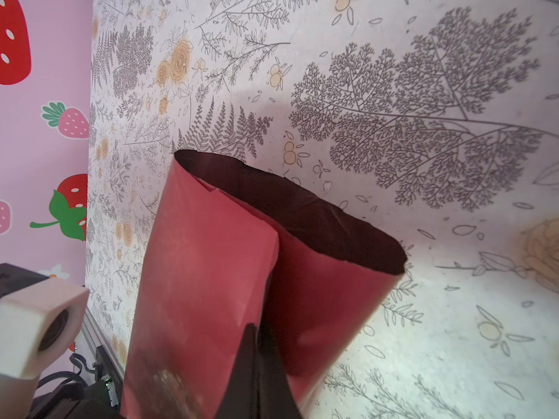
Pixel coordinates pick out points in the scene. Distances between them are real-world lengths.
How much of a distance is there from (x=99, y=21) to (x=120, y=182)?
31.9 cm

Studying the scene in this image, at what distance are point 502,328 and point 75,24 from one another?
2.601ft

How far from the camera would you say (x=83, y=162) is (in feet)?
1.772

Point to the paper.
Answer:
(217,272)

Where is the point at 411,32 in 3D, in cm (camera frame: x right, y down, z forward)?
(7.0, -9.0, 13.2)

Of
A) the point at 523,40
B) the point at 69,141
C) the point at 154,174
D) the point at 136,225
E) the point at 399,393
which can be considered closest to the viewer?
the point at 523,40

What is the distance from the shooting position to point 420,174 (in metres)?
0.132

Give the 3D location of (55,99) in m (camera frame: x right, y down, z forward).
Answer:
(-0.501, -0.230, 0.475)

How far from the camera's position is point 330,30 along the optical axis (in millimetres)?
157

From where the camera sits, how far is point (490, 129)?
0.381ft

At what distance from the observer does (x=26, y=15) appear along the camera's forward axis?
417 mm

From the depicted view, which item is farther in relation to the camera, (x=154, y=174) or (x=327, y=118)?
(x=154, y=174)

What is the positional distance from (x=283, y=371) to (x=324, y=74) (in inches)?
6.35

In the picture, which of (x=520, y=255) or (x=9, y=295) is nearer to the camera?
(x=9, y=295)

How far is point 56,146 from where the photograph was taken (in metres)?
0.495

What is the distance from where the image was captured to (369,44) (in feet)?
0.472

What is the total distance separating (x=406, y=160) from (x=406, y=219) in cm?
3.0

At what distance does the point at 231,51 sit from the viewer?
213 mm
